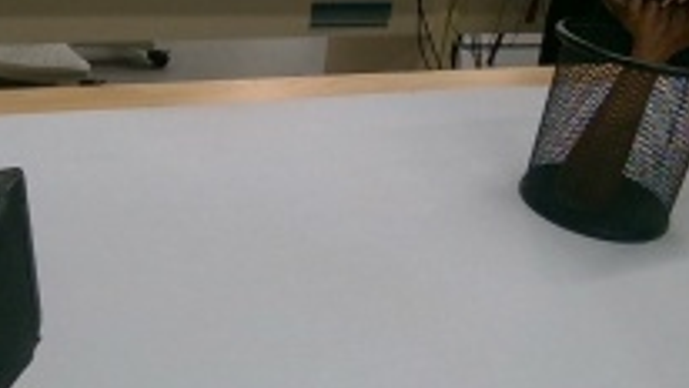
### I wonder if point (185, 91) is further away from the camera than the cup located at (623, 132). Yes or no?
yes

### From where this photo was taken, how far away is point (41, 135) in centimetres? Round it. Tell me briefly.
41 centimetres, roughly.

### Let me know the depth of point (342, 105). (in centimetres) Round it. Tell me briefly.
Roughly 51 centimetres.

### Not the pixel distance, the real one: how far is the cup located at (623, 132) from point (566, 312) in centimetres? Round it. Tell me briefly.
Straight line: 10 centimetres.

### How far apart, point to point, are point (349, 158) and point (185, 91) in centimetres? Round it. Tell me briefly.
Roughly 17 centimetres.

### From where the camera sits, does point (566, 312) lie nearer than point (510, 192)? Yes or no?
yes

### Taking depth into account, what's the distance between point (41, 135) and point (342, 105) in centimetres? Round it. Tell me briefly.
About 20 centimetres.

